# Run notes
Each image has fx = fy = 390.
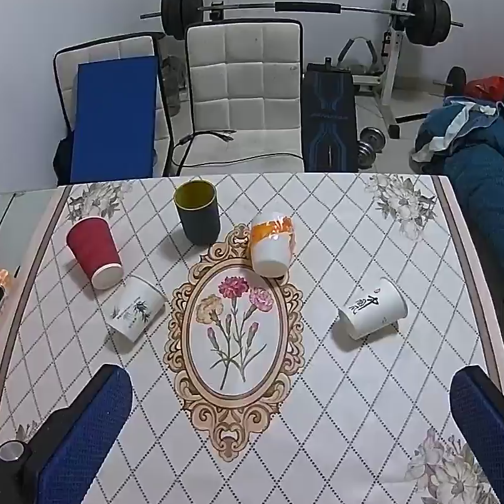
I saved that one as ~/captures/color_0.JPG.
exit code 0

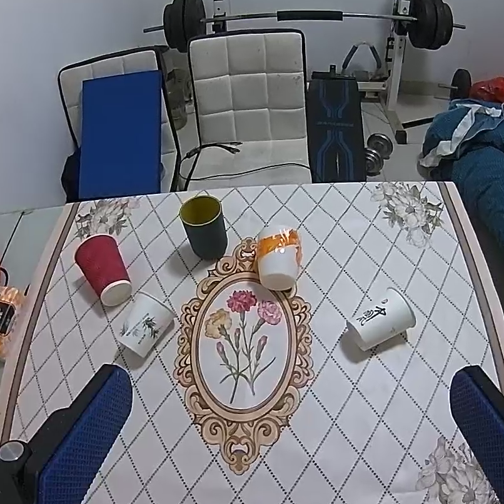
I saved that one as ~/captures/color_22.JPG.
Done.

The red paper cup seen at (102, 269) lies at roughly 0.61 metres from the camera.
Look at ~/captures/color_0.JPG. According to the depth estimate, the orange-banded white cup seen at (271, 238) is 0.62 metres from the camera.
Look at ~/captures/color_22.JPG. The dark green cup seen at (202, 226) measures 0.07 metres across.
